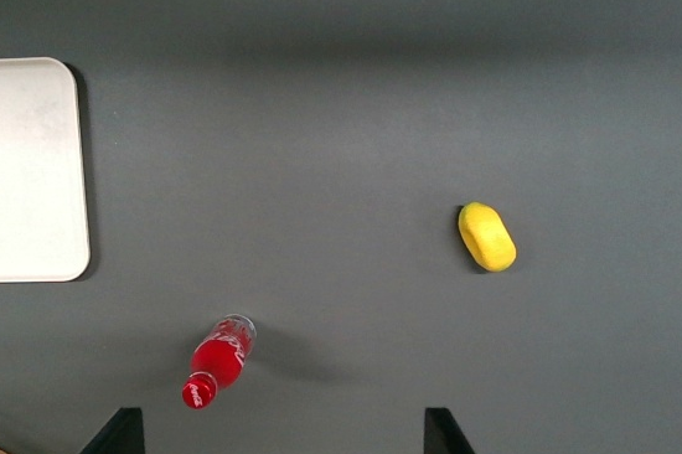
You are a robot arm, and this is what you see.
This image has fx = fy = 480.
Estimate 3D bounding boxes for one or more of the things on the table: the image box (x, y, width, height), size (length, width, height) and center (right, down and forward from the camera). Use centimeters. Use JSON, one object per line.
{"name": "red soda bottle", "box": [182, 314, 75, 95], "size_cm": [4.9, 4.1, 19.2], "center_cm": [-12.3, 13.1, 50.1]}
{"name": "yellow object", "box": [458, 202, 59, 70], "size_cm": [8.2, 4.4, 5.5], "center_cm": [16.7, 1.1, 57.6]}

